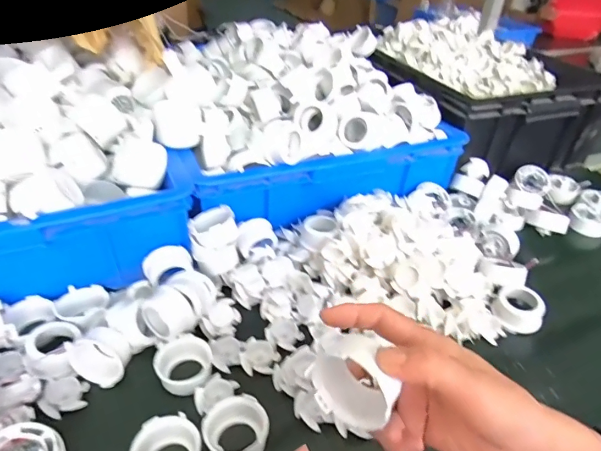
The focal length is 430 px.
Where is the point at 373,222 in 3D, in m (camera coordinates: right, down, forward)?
(0.091, -0.004, 0.533)

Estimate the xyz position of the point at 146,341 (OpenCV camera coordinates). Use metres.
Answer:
(-0.158, 0.120, 0.438)

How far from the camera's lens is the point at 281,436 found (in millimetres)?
385

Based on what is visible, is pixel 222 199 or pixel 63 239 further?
pixel 222 199

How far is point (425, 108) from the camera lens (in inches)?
25.58

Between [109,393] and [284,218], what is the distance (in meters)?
0.290

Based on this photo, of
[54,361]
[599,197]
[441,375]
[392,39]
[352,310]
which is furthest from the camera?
[392,39]

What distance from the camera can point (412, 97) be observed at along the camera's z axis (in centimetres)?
66.4

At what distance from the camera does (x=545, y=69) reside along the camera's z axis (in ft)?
2.746

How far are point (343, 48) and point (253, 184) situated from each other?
428 mm

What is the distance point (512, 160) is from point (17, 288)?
2.401 ft

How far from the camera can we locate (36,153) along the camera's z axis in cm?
47.0

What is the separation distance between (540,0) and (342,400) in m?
2.248

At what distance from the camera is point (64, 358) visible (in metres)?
0.411

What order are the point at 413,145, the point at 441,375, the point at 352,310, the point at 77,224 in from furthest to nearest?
the point at 413,145
the point at 77,224
the point at 352,310
the point at 441,375

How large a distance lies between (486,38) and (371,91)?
417 mm

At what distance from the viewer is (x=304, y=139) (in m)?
0.566

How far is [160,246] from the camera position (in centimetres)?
50.0

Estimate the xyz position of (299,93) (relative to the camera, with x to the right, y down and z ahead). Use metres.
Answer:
(-0.001, -0.198, 0.639)

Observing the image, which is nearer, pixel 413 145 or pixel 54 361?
pixel 54 361

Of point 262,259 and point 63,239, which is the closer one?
point 63,239

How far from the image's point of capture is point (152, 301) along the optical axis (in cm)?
42.7

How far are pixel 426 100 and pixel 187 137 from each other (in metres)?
0.367
